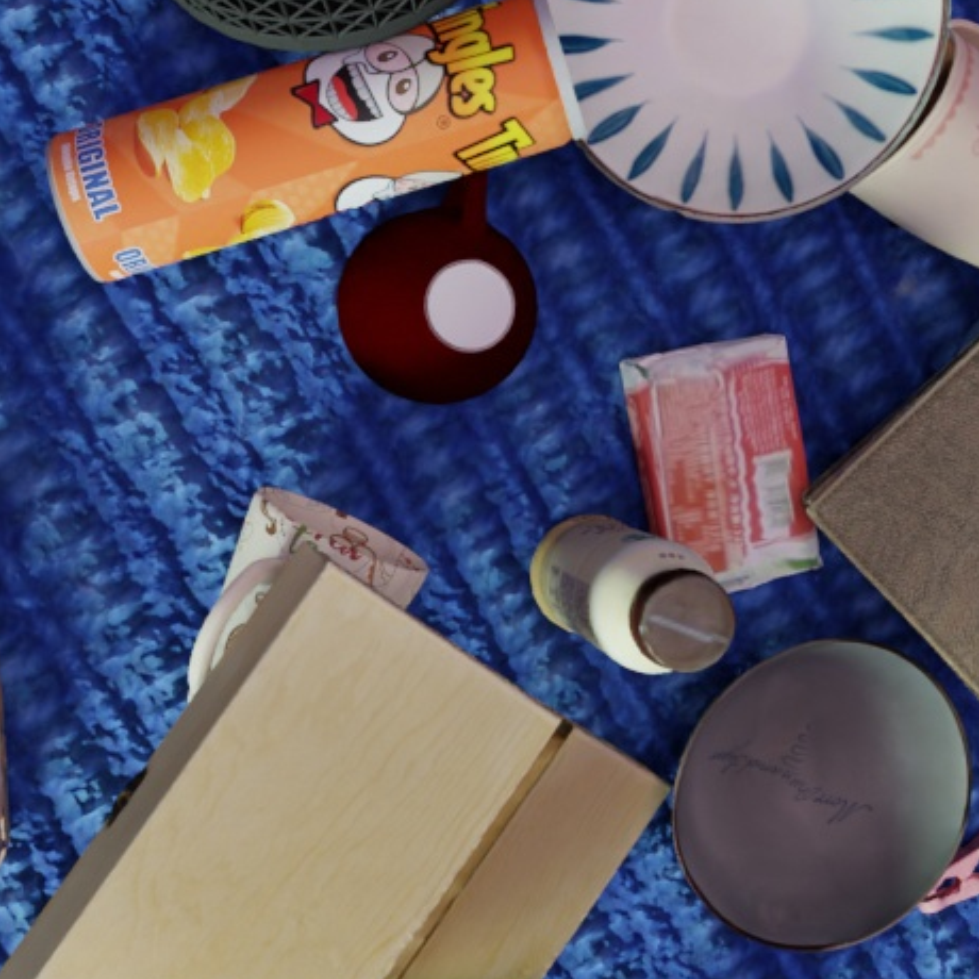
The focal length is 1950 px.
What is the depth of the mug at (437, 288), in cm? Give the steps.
Edges: (393, 217), (475, 397)
Physical span: about 8.5 cm
Apparent span = sqrt((475 - 393)^2 + (397 - 217)^2) = 198 px
Distance = focal length * physical span / apparent span = 1950 * 8.5 / 198 = 83.7 cm
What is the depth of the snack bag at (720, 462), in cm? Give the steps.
Edges: (700, 344), (746, 589)
Physical span: about 11.6 cm
Apparent span = sqrt((746 - 700)^2 + (589 - 344)^2) = 249 px
Distance = focal length * physical span / apparent span = 1950 * 11.6 / 249 = 90.8 cm
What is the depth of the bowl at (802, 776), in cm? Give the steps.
Edges: (824, 639), (824, 950)
Physical span: about 14.8 cm
Apparent span = 950 - 639 = 311 px
Distance = focal length * physical span / apparent span = 1950 * 14.8 / 311 = 92.8 cm
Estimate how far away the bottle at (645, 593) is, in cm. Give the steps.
Edges: (536, 548), (729, 645)
Physical span: about 9.3 cm
Apparent span = sqrt((729 - 536)^2 + (645 - 548)^2) = 216 px
Distance = focal length * physical span / apparent span = 1950 * 9.3 / 216 = 84.0 cm
